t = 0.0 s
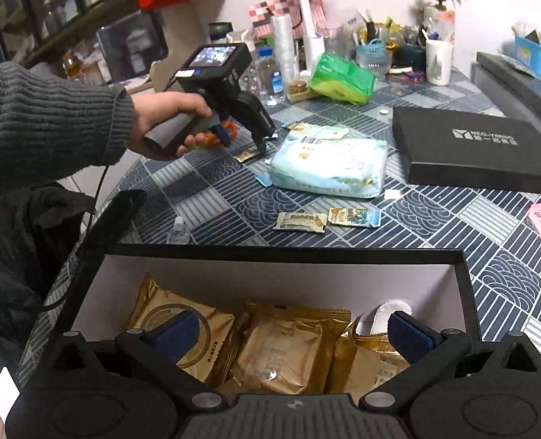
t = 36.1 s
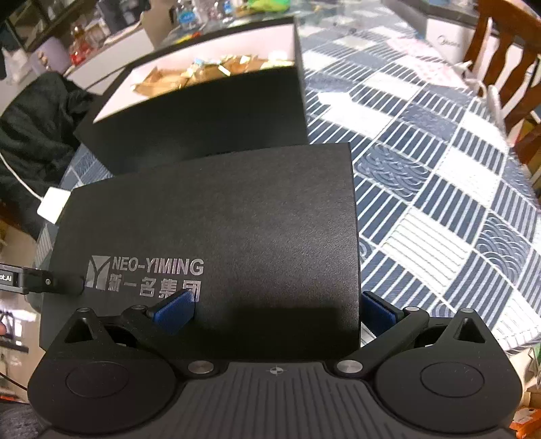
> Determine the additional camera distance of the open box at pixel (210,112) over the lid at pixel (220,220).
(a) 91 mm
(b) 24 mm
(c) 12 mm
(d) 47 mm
a
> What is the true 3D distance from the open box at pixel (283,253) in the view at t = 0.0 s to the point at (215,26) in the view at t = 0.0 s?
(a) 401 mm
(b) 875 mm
b
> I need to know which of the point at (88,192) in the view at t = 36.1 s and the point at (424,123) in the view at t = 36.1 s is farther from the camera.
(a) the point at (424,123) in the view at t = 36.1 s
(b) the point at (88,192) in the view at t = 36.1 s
a
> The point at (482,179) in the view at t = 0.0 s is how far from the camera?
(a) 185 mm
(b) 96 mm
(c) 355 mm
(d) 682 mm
c
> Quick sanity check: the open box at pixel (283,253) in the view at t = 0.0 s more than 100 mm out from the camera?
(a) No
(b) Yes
b
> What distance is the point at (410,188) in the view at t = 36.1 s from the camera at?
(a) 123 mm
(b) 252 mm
b
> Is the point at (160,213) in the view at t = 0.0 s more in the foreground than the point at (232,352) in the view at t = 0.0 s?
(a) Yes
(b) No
b
